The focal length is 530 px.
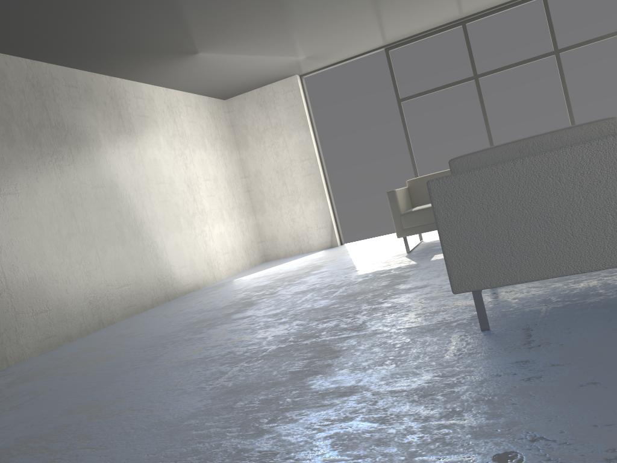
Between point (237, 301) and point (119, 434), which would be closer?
point (119, 434)

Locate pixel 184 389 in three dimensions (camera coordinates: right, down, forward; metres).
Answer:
(-0.51, 0.65, 2.20)

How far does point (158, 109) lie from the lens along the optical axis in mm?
6400

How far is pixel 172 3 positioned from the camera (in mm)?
4363

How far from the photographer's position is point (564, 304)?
6.81ft

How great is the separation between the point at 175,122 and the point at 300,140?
5.99 ft

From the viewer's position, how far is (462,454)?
1150mm

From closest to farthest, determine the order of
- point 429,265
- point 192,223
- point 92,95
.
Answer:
point 429,265, point 92,95, point 192,223

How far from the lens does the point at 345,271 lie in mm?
4675

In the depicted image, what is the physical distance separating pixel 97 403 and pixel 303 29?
4.59 meters

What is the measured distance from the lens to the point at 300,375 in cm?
199

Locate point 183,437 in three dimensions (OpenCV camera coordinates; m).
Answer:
(-0.39, 0.64, 1.66)

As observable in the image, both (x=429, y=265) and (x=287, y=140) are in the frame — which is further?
(x=287, y=140)

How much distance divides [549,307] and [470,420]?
0.97m

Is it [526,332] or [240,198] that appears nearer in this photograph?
[526,332]

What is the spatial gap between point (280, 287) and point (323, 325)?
1946 millimetres

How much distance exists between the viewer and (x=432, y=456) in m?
1.17

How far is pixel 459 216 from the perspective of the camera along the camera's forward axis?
1952 millimetres

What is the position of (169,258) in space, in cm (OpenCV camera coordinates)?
(-156, 31, 597)

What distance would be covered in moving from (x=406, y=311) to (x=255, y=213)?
5624 millimetres

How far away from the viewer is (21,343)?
4110 millimetres

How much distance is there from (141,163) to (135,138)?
0.89 ft

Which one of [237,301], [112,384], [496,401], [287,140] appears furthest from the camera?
[287,140]
